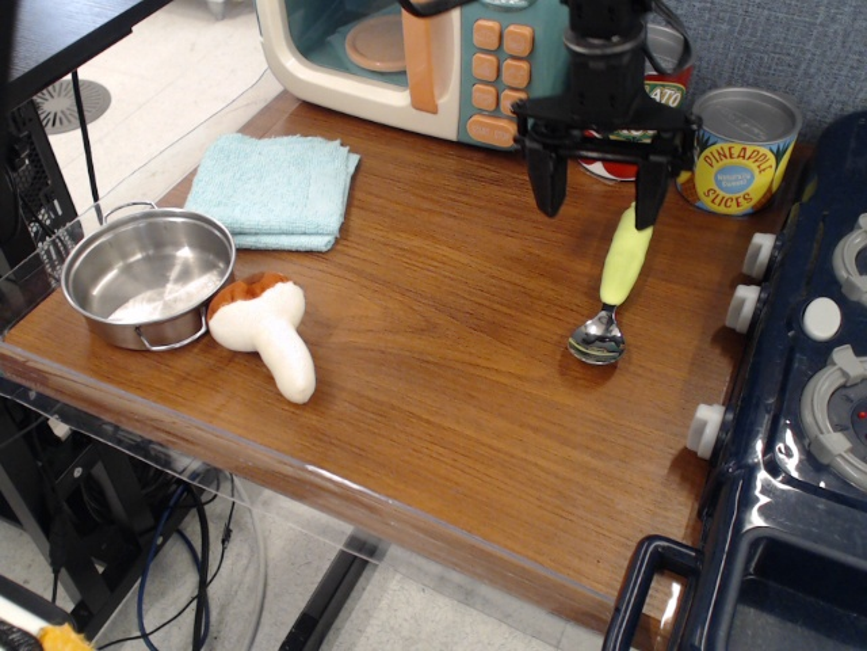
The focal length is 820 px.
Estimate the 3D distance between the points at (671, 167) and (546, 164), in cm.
6.8
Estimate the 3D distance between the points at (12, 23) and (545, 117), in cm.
34.1
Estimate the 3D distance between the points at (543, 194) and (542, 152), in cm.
3.0
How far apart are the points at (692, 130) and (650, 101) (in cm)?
3.3
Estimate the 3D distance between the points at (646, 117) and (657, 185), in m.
0.036
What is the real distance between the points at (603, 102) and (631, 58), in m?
0.025
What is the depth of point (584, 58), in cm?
40.0
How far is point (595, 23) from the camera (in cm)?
39.4
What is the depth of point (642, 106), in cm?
43.8
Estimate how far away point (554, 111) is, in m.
0.446
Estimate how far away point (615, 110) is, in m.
0.423
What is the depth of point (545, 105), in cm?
45.2
